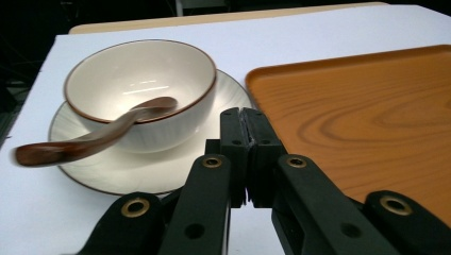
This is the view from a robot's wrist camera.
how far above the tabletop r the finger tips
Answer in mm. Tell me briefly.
The fingertips are 90 millimeters off the tabletop.

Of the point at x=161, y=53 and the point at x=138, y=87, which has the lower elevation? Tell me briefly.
Of the point at x=161, y=53 and the point at x=138, y=87, the point at x=138, y=87 is lower.

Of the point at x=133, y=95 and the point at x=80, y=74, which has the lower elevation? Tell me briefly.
Of the point at x=133, y=95 and the point at x=80, y=74, the point at x=133, y=95 is lower.

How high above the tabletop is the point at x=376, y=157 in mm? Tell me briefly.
Relative to the tabletop, the height of the point at x=376, y=157 is 0 millimeters.

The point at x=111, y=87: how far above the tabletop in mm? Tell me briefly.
Relative to the tabletop, the height of the point at x=111, y=87 is 44 millimeters.

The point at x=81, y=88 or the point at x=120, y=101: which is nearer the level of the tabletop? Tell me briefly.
Of the point at x=81, y=88 and the point at x=120, y=101, the point at x=120, y=101 is lower.

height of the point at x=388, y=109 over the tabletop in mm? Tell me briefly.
Relative to the tabletop, the height of the point at x=388, y=109 is 0 millimeters.

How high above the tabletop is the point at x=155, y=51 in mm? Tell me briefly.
The point at x=155, y=51 is 64 millimeters above the tabletop.

